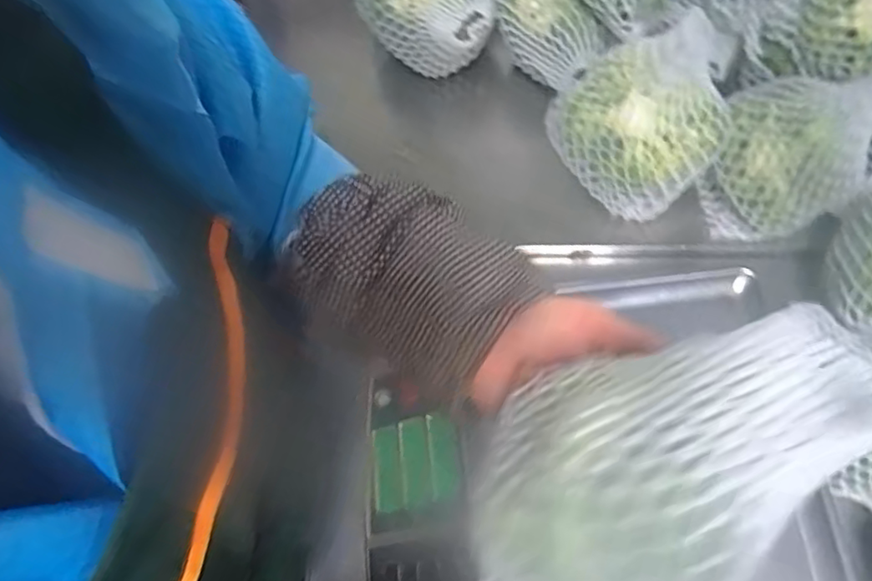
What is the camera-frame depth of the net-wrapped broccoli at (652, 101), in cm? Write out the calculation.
Edges: (577, 182), (733, 40)
Physical size across the line of sight: about 19.8 cm
Size in pixels = sqrt((733 - 577)^2 + (182 - 40)^2) = 211 px
Focal length: about 600 px
Depth = focal length * physical size / size in pixels = 600 * 19.8 / 211 = 56.3 cm
